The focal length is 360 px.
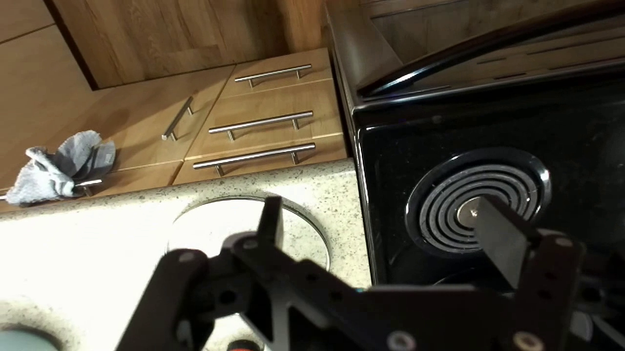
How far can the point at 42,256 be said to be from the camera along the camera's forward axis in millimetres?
579

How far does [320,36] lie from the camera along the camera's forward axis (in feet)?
3.904

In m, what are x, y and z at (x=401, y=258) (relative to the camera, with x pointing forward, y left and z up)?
(0.516, -0.125, -0.119)

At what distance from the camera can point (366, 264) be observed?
0.601m

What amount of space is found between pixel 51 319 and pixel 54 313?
0.021 metres

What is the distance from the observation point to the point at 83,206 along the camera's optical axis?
1.752 feet

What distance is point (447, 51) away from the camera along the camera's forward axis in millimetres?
434

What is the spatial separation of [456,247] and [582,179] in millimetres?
174

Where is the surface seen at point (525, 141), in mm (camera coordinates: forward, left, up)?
(414, -243, 40)

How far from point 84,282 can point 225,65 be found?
858mm

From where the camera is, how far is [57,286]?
0.620m

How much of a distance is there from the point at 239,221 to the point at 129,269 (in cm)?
22.2

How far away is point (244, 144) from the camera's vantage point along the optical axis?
2.211 ft

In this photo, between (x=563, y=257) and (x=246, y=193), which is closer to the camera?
(x=563, y=257)

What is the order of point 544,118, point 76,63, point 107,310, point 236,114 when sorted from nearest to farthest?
point 544,118, point 107,310, point 236,114, point 76,63

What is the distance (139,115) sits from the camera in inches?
35.83

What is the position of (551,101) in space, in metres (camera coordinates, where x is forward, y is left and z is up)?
(0.394, -0.260, 0.083)

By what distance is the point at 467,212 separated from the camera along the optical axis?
0.468 metres

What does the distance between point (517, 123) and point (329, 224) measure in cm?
28.7

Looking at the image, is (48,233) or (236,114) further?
(236,114)

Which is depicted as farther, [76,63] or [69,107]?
[76,63]

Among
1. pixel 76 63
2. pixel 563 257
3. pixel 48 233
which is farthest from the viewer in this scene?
pixel 76 63

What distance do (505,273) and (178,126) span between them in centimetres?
78.6
